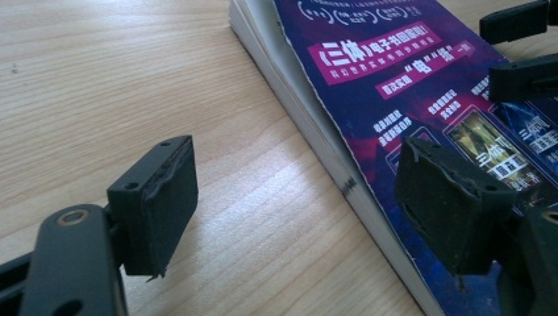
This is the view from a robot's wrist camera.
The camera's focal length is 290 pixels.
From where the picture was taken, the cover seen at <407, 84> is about seventeen centimetres away.
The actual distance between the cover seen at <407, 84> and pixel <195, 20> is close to fourteen centimetres.
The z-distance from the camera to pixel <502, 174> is fifteen centimetres.
